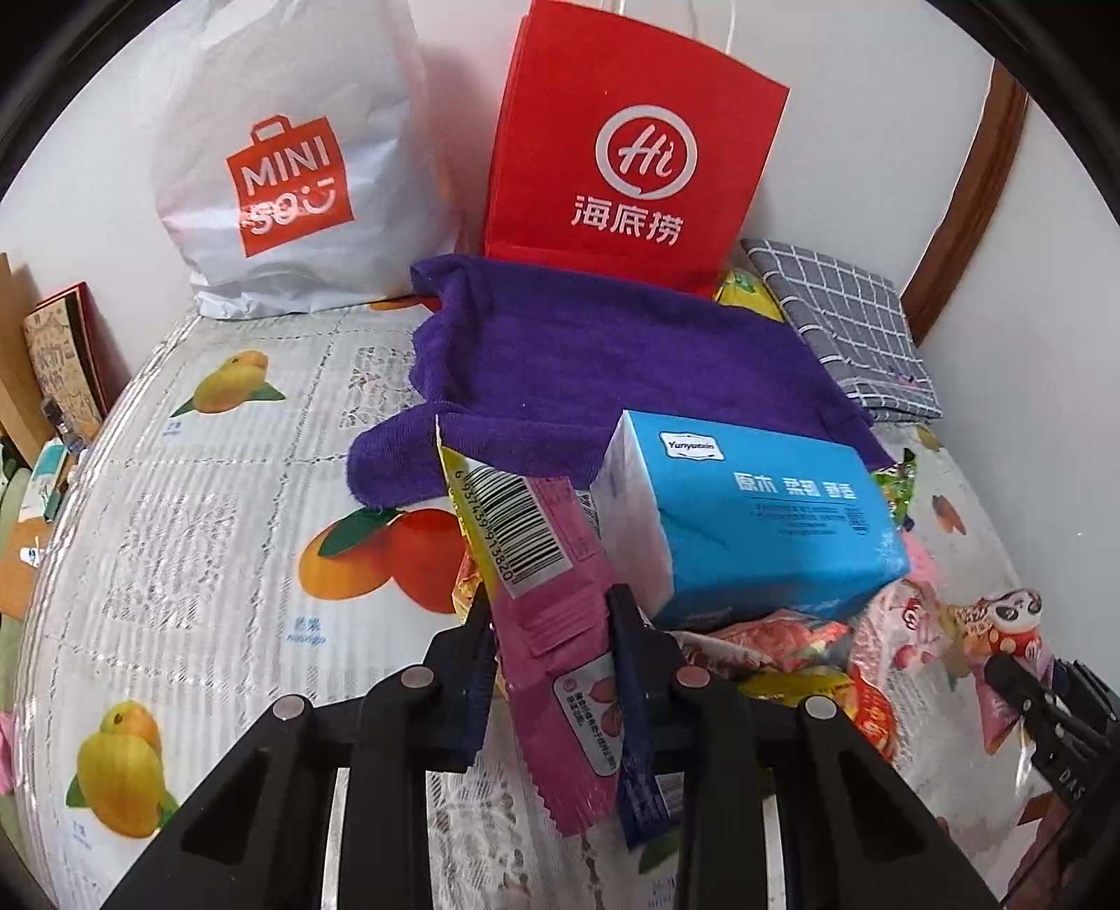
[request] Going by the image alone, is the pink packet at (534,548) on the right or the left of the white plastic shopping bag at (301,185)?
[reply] right
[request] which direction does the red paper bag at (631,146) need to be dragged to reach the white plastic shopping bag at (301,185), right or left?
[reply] left
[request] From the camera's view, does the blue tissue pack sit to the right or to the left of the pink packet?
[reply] right
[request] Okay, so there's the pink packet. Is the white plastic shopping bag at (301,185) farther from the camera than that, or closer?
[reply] farther
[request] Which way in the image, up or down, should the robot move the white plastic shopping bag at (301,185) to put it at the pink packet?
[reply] down
